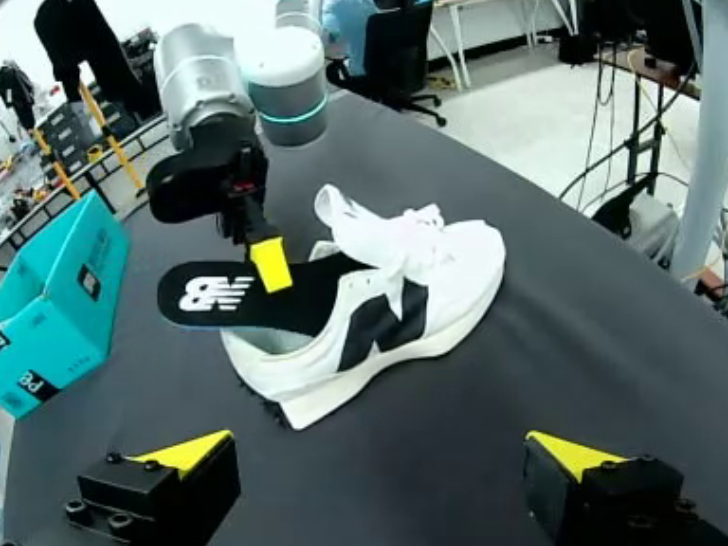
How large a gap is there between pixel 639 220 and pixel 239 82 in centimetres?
109.0

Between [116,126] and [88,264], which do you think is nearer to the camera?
[88,264]

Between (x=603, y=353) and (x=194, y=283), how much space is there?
0.37 meters

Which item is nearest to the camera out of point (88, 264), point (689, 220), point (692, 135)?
point (88, 264)

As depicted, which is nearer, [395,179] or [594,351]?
[594,351]

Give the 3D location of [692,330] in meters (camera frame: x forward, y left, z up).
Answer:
(0.287, -0.316, -0.053)

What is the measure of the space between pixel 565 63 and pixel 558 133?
61.06 inches

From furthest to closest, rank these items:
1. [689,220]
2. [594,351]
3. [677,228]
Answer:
[677,228] > [689,220] > [594,351]

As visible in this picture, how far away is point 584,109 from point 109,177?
3785mm

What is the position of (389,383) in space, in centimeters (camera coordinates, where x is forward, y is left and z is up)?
(36.7, -2.4, -10.4)

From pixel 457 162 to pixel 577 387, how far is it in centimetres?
42.5

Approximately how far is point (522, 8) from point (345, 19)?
245.1 centimetres

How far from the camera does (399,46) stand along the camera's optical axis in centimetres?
212.8

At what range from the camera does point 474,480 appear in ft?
0.90

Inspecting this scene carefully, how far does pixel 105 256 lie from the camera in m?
0.68

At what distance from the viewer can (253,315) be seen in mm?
314

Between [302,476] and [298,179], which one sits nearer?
[302,476]

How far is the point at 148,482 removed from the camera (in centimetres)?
6.4

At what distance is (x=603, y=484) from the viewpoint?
6.0 cm

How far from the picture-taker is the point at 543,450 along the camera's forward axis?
0.288ft

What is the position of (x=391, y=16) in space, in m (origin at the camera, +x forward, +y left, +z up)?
(1.868, -0.134, 1.410)

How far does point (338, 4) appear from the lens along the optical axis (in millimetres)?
2088

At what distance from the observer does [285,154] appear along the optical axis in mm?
872
